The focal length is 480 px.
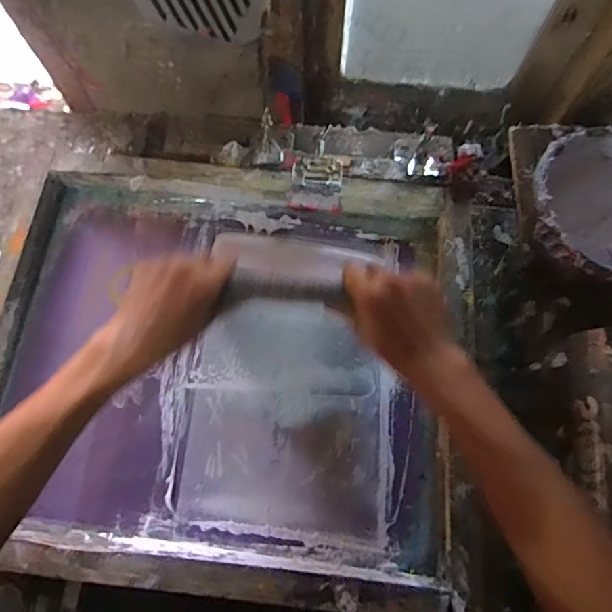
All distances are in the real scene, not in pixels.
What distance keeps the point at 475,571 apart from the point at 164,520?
31.1cm

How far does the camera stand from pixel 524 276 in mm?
593

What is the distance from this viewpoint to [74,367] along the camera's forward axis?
0.409 meters

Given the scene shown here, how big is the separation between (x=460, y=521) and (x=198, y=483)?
269mm

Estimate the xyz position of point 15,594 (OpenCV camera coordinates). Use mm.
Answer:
(-290, 285, 505)

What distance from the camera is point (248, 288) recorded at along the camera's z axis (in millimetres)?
500

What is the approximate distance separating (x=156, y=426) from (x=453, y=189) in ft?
1.477

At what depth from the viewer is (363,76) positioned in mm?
789

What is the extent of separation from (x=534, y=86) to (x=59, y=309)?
75.5cm

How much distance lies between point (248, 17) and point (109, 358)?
437mm

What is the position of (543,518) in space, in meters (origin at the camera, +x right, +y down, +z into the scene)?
(0.167, 0.148, 0.354)

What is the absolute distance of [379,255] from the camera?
60.4 cm

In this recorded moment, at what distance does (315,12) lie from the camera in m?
0.616

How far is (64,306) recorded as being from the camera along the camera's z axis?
1.972ft

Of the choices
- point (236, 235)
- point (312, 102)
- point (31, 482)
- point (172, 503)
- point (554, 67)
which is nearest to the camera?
point (31, 482)

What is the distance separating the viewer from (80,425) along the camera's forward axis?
413 mm

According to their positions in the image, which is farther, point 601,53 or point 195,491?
point 601,53

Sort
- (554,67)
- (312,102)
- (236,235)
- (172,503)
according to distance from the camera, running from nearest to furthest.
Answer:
(172,503) → (236,235) → (554,67) → (312,102)

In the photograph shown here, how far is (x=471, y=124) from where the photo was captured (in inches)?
32.12

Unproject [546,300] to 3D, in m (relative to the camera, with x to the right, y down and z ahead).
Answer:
(0.290, -0.009, 0.585)

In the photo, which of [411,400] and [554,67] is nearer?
[411,400]

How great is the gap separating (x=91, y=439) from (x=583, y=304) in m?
0.601
